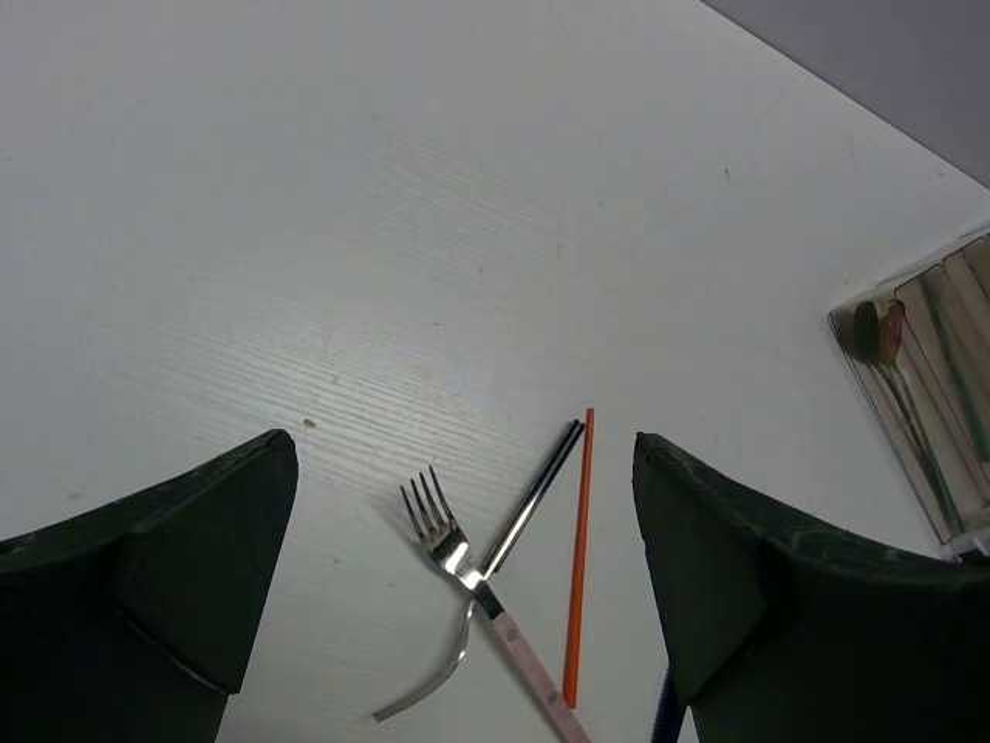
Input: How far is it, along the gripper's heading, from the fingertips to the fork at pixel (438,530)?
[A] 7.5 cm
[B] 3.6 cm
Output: A
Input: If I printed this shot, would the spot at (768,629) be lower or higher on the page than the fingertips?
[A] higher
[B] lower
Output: B
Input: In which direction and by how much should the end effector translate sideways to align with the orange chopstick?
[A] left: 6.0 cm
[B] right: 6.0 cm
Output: B
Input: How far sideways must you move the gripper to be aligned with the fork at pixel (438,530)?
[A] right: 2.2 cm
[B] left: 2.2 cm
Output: B
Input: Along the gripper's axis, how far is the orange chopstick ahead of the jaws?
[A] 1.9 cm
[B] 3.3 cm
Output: A
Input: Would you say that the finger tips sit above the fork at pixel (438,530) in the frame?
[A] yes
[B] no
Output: A
